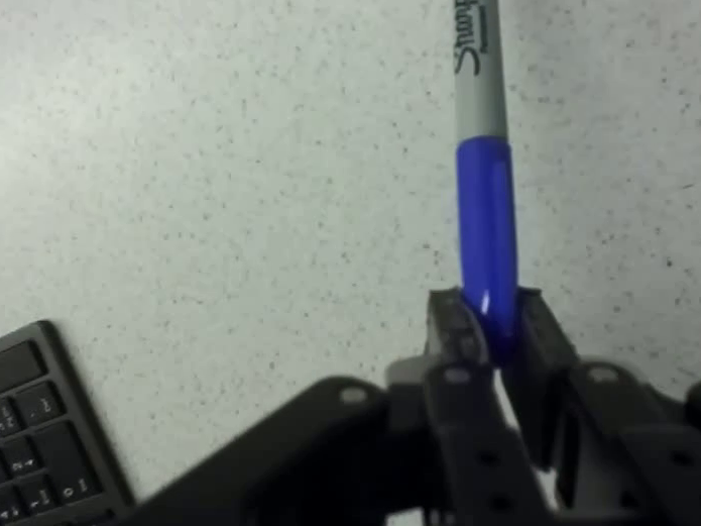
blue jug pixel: Not in this picture
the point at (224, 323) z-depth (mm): 280
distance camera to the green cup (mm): Not in this picture
